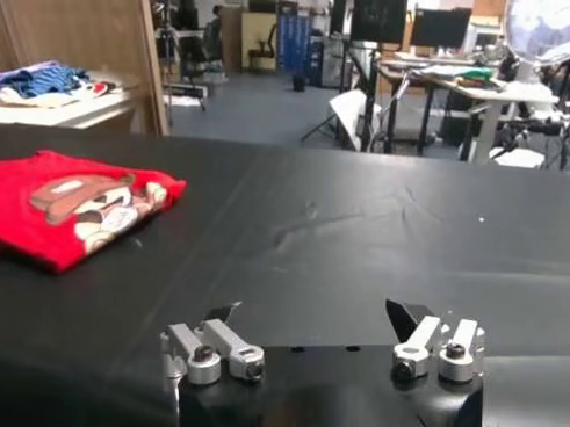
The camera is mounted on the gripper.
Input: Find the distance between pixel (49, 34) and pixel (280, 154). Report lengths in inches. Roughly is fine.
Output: The distance is about 51in.
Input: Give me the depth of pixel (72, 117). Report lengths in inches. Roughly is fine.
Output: Somewhere near 40in.
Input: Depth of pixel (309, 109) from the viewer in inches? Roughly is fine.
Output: Looks like 189in.
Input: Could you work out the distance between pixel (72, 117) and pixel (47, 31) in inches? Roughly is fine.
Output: Straight line: 29in.
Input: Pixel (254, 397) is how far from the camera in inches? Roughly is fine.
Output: It's roughly 5in from the lens.
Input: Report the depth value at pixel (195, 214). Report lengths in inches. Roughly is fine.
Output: 20in, roughly.
